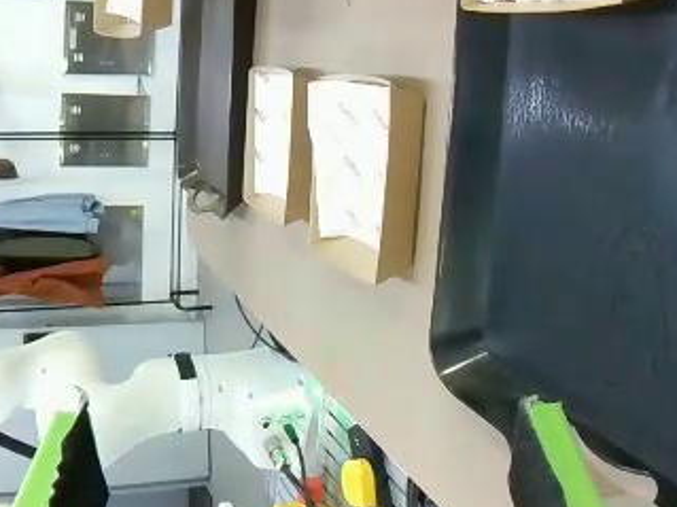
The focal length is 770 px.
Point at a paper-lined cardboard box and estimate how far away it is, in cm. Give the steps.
Pixel: (363, 119)
Edge pixels: (366, 77), (366, 281)
Apparent size = 281 - 77 = 204 px
Actual size ≈ 15.0 cm
Depth = focal length × actual size / apparent size = 770 × 15.0 / 204 = 56.6 cm
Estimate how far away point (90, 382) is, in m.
1.055
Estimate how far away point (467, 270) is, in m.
0.449
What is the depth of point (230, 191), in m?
0.915
